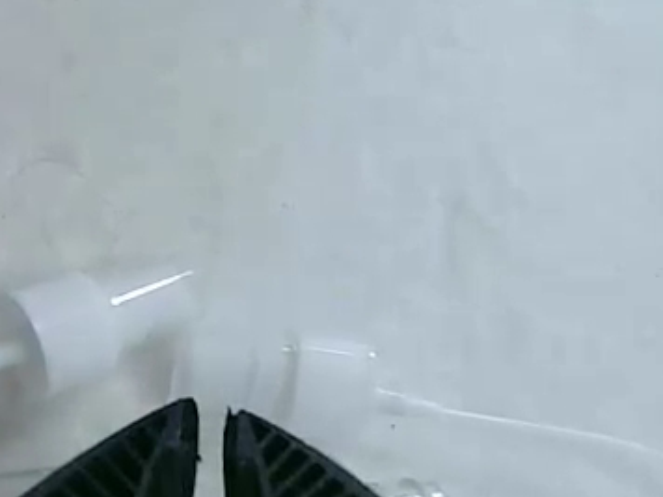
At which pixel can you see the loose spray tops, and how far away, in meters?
(81, 315), 0.194 meters

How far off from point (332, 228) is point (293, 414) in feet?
0.194

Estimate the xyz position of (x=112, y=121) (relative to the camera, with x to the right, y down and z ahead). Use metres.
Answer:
(-0.063, -0.037, 0.241)

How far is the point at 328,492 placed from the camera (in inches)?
4.34

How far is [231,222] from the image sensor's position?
0.770 feet

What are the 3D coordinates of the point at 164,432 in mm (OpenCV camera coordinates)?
(-26, 28, 126)

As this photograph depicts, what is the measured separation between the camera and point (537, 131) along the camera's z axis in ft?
0.942

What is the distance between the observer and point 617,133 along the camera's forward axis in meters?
0.298

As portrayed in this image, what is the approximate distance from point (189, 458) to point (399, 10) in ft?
0.686

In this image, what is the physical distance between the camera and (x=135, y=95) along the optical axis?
247 mm

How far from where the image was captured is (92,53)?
252 millimetres

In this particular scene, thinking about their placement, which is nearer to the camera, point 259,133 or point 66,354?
point 66,354

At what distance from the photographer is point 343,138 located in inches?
10.28

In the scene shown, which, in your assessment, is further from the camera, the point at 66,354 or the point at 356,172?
the point at 356,172

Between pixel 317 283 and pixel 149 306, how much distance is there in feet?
0.160

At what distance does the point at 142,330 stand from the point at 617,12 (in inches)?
8.84

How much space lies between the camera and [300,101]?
10.37 inches
